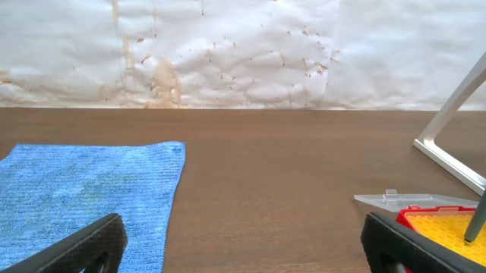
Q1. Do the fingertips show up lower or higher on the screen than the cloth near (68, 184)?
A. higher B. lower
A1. B

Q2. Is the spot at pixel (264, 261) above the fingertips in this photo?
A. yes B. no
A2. B

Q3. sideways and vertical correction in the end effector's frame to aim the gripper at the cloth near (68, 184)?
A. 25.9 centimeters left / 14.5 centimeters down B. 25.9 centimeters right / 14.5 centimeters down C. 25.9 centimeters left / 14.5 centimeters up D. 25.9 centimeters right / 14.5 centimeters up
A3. A

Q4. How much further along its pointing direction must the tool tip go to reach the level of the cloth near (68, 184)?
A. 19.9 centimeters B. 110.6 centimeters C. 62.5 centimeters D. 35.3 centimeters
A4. A

